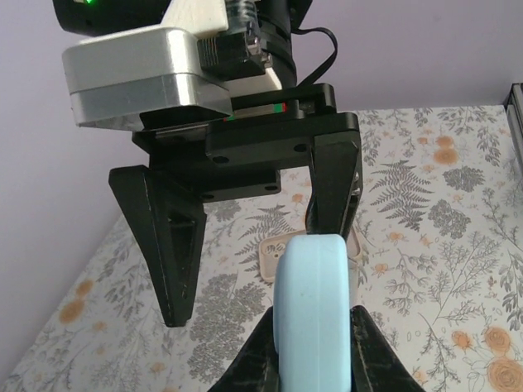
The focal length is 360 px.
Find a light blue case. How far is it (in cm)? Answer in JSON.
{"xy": [311, 287], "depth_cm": 6.7}
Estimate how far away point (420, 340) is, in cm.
42.5
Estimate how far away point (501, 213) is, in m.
0.522
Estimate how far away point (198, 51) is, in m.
0.109
